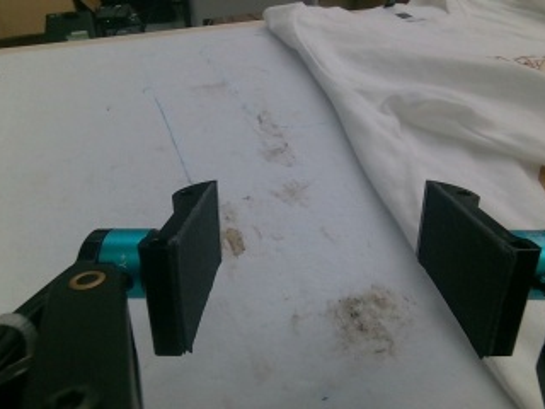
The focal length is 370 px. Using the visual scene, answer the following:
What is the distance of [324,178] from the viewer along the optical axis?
19.8cm

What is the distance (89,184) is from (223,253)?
8.8 cm

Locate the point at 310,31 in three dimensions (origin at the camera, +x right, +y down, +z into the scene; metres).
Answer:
(0.033, -0.146, 0.311)

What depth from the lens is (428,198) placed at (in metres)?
0.106

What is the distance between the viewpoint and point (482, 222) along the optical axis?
0.081 metres

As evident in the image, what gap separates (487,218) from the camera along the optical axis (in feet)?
0.271

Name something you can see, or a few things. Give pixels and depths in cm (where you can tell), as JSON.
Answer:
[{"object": "mat", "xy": [55, 128], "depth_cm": 23.6}, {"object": "shirt", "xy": [453, 94]}]

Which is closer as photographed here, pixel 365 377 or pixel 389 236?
pixel 365 377

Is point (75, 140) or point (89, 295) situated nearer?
point (89, 295)

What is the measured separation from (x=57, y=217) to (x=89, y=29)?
56.84 inches

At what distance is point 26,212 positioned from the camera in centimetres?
18.1

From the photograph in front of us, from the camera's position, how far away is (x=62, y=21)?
1419mm

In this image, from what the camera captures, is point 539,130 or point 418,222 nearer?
point 418,222

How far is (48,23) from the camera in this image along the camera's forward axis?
1405 millimetres

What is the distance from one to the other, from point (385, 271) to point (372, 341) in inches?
1.29

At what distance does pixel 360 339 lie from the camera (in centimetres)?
13.0

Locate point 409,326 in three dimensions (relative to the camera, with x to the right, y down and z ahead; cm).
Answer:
(5.0, 4.5, 13.3)

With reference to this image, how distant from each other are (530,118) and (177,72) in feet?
0.851
